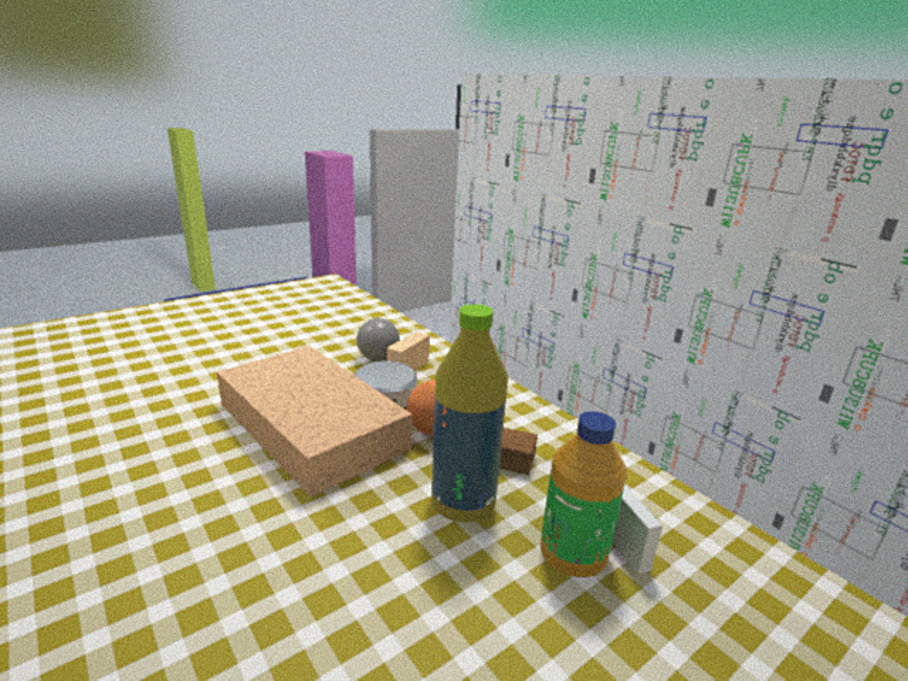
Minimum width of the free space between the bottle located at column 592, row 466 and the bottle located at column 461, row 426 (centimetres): 5.5
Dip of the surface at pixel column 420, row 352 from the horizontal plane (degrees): 90
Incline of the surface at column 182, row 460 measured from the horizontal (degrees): 0
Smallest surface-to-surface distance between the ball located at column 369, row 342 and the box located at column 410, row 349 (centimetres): 1.0
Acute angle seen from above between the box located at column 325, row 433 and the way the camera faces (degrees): 44
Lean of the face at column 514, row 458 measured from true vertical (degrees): 1
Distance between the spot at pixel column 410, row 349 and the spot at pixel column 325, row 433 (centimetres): 24.2
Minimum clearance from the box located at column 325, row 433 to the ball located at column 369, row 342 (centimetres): 7.3
